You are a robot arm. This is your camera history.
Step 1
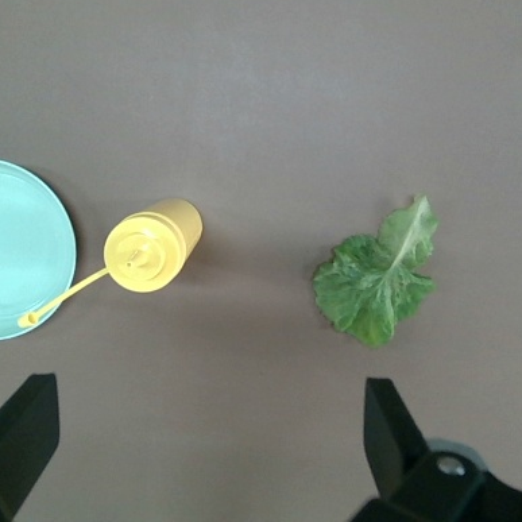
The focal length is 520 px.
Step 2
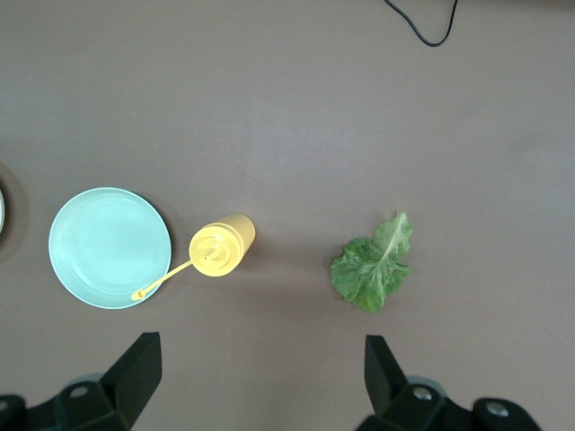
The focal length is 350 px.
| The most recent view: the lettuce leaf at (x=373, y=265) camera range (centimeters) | 56 |
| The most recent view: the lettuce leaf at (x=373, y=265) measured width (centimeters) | 11 |
